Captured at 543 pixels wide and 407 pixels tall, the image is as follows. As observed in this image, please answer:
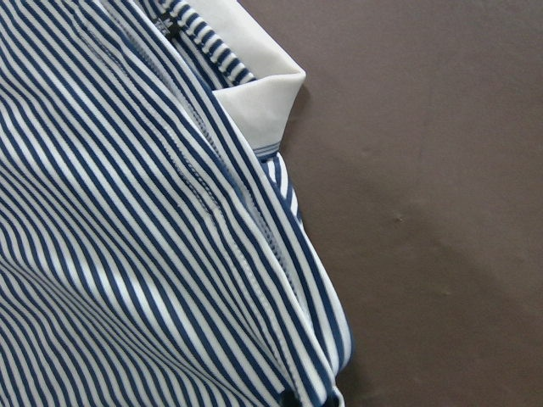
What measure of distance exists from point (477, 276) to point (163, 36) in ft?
0.615

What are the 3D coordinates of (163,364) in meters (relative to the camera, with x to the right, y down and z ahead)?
(-0.053, 0.078, 0.190)

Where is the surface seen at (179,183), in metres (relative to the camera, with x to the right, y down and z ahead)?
(-0.043, -0.009, 0.182)

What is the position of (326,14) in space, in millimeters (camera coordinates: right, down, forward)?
(28, -97, 202)

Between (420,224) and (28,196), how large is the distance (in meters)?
0.199

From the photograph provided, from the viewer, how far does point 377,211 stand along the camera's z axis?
0.629ft

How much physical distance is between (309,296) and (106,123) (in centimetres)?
12.9

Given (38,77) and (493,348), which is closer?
(493,348)

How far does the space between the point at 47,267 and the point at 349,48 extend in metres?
0.188

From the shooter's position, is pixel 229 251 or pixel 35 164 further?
pixel 35 164

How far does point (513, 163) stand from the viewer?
0.181 metres

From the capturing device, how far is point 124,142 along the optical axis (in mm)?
190

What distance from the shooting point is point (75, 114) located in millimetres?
199

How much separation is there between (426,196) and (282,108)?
82 millimetres

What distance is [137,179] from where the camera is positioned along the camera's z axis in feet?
0.608

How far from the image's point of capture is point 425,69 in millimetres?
191

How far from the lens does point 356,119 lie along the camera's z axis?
19.6cm

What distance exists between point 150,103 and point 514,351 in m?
0.204

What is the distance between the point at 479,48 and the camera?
0.187 meters

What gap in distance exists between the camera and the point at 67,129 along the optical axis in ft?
0.654
